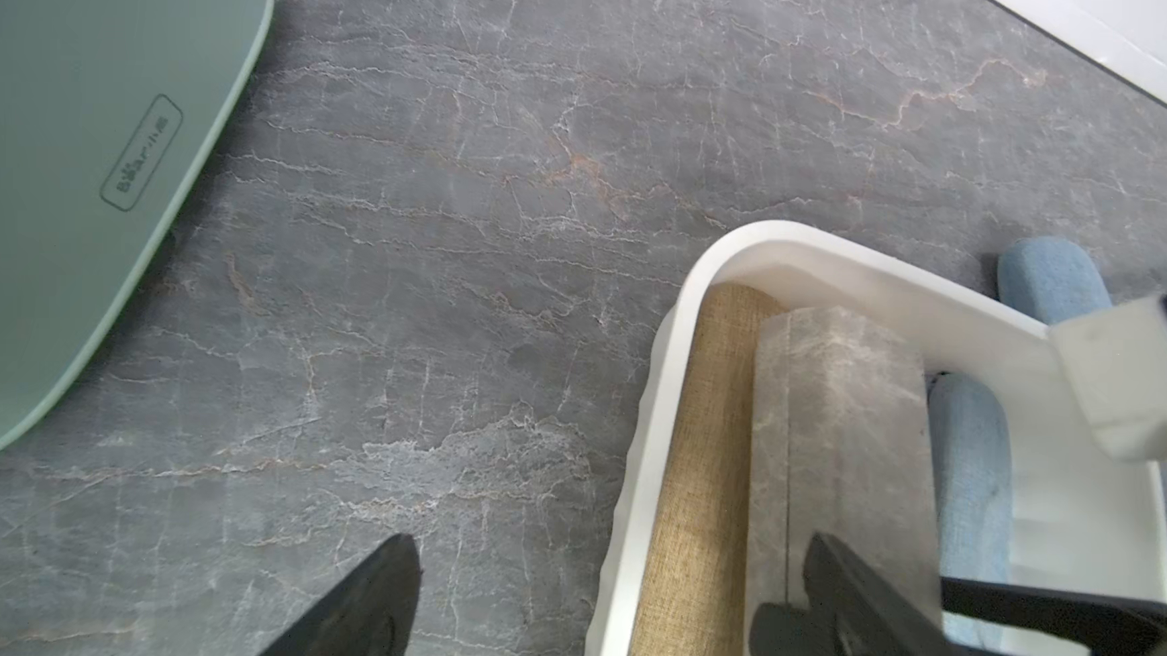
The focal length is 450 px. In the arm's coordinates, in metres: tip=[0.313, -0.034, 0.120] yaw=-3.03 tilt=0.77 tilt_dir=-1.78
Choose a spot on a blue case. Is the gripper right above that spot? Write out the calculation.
Blue case: pixel (972, 479)
Where the gripper would land: (540, 481)
Gap right in the picture ≈ 0.205 m
Gap up in the picture ≈ -0.002 m
Picture right, in the arm's axes = (cos(yaw), sin(yaw)) = (cos(-3.03), sin(-3.03)) = (-0.994, -0.111)
Picture up, in the arm's axes = (-sin(yaw), cos(yaw)) = (0.111, -0.994)
Move = gap right × picture right + gap up × picture up = 0.205 × (-0.994, -0.111) + (-0.002) × (0.111, -0.994) = (-0.204, -0.021) m
Target = tip + move = (0.313, -0.034) + (-0.204, -0.021) = (0.109, -0.055) m
Distance to move = √((-0.204)² + (-0.021)²) = 0.205 m
Lined up (within 0.02 m)? 0.205 ≥ 0.02, so no
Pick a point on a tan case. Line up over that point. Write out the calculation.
Tan case: pixel (698, 479)
Where the gripper would land: (540, 481)
Gap right in the picture ≈ 0.059 m
Gap up in the picture ≈ 0.002 m
Picture right, in the arm's axes = (cos(yaw), sin(yaw)) = (cos(-3.03), sin(-3.03)) = (-0.994, -0.111)
Picture up, in the arm's axes = (-sin(yaw), cos(yaw)) = (0.111, -0.994)
Move = gap right × picture right + gap up × picture up = 0.059 × (-0.994, -0.111) + 0.002 × (0.111, -0.994) = (-0.058, -0.009) m
Target = tip + move = (0.313, -0.034) + (-0.058, -0.009) = (0.255, -0.043) m
Distance to move = √((-0.058)² + (-0.009)²) = 0.059 m
Lined up before the move (within 0.02 m)? 0.059 ≥ 0.02, so no
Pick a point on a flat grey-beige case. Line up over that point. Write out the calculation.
Flat grey-beige case: pixel (847, 417)
Where the gripper would land: (540, 481)
Gap right in the picture ≈ 0.088 m
Gap up in the picture ≈ 0.025 m
Picture right, in the arm's axes = (cos(yaw), sin(yaw)) = (cos(-3.03), sin(-3.03)) = (-0.994, -0.111)
Picture up, in the arm's axes = (-sin(yaw), cos(yaw)) = (0.111, -0.994)
Move = gap right × picture right + gap up × picture up = 0.088 × (-0.994, -0.111) + 0.025 × (0.111, -0.994) = (-0.085, -0.035) m
Target = tip + move = (0.313, -0.034) + (-0.085, -0.035) = (0.228, -0.069) m
Distance to move = √((-0.085)² + (-0.035)²) = 0.092 m
Lined up before the move (within 0.02 m)? 0.092 ≥ 0.02, so no
